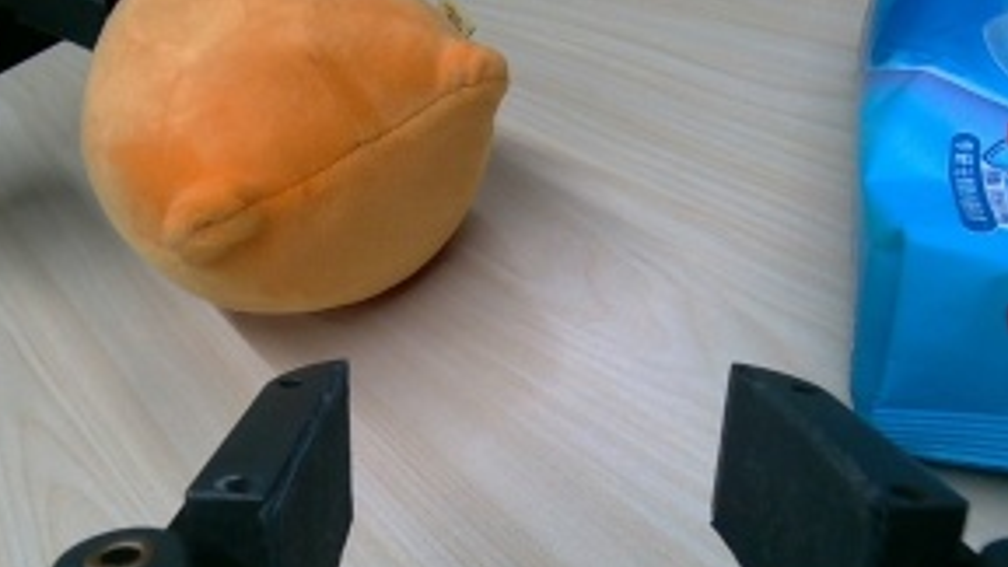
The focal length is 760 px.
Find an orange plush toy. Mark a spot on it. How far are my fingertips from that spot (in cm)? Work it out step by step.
Where the fingertips would meet: at (521, 405), depth ≈ 11.2 cm
Orange plush toy: at (295, 89), depth ≈ 20.3 cm
Ahead = object depth − fingertip depth = 20.3 − 11.2 = 9.1 cm
Right of the fingertips ≈ -5.3 cm
Down from the fingertips ≈ -7.9 cm
Distance = √(ahead² + right² + down²) = √(9.1² + (-5.3)² + (-7.9)²) = 13.2 cm
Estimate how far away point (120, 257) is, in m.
0.328
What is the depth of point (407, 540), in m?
0.203
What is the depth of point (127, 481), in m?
0.241
